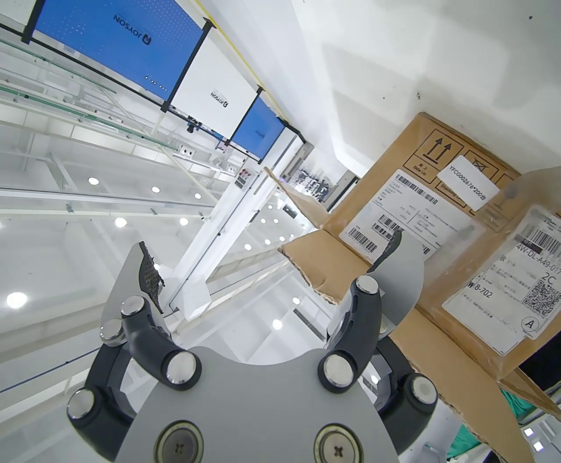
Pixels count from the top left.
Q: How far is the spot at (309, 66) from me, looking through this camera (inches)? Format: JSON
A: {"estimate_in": 68.7}
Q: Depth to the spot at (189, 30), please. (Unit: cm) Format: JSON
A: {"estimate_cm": 224.3}
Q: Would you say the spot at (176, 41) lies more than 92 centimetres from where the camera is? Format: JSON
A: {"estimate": true}
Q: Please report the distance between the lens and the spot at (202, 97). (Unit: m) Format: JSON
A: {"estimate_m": 2.973}
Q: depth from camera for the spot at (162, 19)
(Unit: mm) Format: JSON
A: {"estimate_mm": 1994}
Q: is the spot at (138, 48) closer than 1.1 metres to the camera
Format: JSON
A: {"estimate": false}
